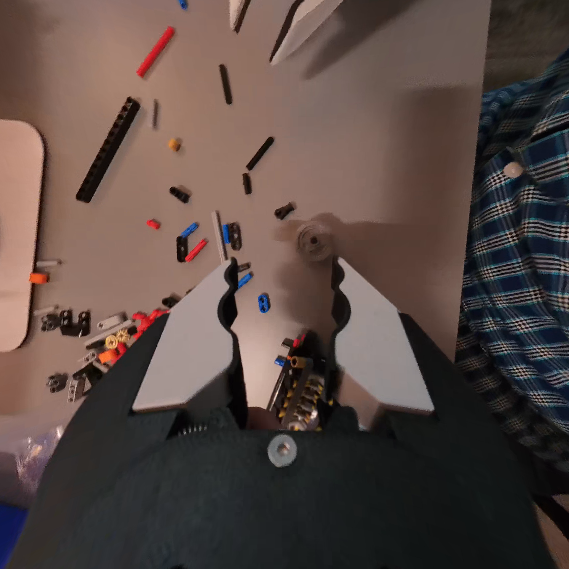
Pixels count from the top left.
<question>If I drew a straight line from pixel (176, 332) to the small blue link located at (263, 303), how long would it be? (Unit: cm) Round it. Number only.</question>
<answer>12</answer>
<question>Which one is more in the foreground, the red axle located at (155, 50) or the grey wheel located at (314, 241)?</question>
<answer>grey wheel</answer>
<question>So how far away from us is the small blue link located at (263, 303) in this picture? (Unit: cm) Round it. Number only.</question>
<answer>20</answer>
